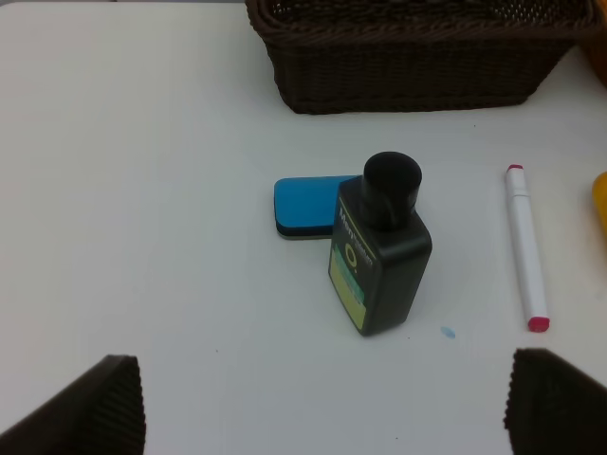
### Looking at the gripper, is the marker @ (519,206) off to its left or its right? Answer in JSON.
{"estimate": "right"}

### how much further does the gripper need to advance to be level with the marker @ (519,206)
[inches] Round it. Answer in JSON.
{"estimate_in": 13}

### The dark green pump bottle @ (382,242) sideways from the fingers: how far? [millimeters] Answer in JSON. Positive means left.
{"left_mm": -40}

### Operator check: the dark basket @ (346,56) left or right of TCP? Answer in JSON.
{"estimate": "right"}

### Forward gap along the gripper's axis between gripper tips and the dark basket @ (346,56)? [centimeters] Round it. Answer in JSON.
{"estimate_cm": 37}

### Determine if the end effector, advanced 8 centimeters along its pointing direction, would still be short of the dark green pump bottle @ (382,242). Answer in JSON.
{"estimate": true}

